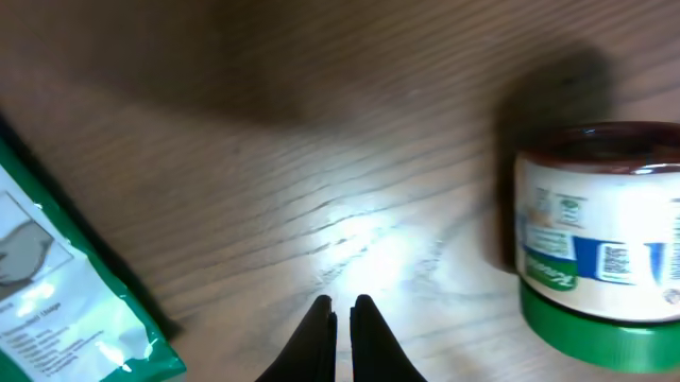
[request] At what distance from the camera does the surface at (490, 197) appear?
[reply] Approximately 0.176 meters.
[request] Work out how far the surface at (205, 324) is from the surface at (490, 197).
[reply] Around 0.166 meters, point to point.
[request] Not the pixel distance, the real one: how far is the surface at (523, 36) from the surface at (400, 66)?
[reply] Best guess: 0.057 meters.
[request] Compare the surface at (482, 271) with the surface at (523, 36): which one is closer to the camera?
[reply] Closer: the surface at (523, 36)
[request] Which sits closer to the camera, the surface at (400, 66) or the surface at (205, 324), in this frame?
[reply] The surface at (400, 66), by the look of it.
